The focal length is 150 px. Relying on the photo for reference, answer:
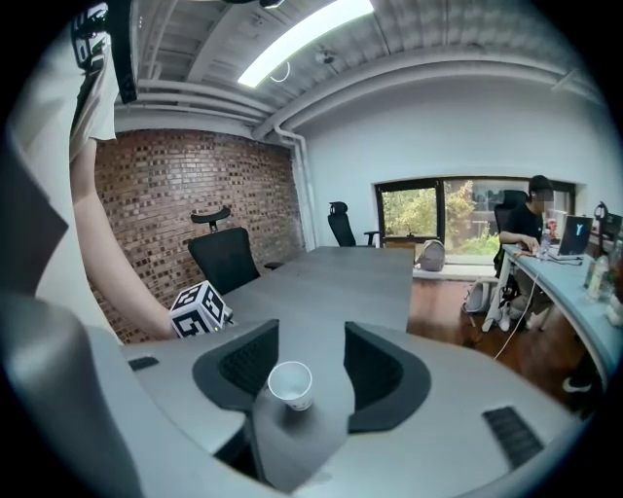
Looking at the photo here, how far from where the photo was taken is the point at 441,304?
3.722 feet

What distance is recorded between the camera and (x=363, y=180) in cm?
178.5

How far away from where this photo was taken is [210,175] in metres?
1.337

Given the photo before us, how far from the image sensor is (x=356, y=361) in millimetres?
74

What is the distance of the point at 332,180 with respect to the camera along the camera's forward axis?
200.8 centimetres

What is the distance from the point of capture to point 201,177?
1.257 meters

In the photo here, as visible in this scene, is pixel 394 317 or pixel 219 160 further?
pixel 219 160

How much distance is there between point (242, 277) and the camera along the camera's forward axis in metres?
1.102

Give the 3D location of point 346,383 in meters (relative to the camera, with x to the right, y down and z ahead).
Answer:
(0.067, 0.276, 0.237)

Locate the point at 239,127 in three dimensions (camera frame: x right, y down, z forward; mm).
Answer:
(-978, -1615, 1513)

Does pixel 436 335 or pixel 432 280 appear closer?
pixel 436 335

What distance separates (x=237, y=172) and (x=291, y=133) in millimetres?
899

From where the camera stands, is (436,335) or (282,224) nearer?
(436,335)

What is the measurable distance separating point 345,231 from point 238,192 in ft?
4.456

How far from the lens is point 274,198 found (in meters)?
2.046

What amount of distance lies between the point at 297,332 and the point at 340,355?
0.485 ft

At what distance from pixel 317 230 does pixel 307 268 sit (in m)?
1.441
